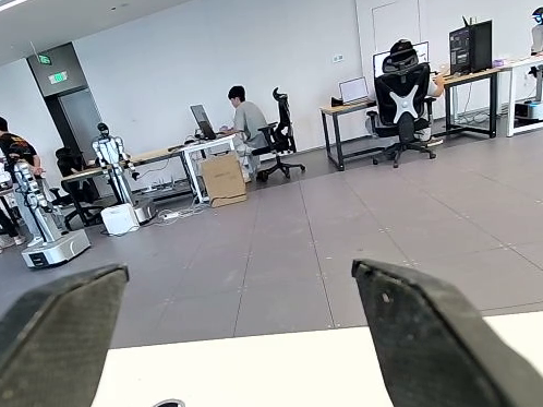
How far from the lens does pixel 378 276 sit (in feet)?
0.28

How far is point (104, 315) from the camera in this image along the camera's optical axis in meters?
0.08

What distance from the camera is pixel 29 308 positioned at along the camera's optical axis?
0.06 m

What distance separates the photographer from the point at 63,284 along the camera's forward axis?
0.223ft

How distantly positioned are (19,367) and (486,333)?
0.268 feet

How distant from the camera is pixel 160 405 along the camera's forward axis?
1.136ft

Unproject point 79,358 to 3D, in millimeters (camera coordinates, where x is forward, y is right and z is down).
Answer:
(67, -42, 34)

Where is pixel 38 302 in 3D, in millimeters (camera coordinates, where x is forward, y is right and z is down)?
(61, -46, 20)

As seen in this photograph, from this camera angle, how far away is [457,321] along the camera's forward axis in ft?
0.20

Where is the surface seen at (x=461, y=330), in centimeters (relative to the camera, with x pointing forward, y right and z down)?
(5.9, 3.4, 2.3)

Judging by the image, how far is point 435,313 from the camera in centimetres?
6.3

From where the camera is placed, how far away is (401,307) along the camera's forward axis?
0.07 metres

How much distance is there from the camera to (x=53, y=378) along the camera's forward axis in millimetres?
59
